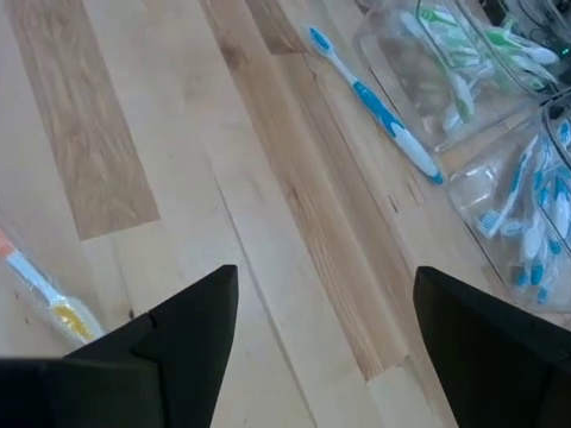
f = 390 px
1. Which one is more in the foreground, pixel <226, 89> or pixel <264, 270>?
pixel <264, 270>
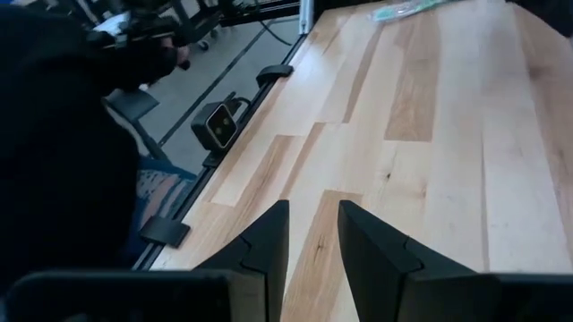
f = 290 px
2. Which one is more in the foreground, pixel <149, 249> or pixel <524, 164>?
pixel <524, 164>
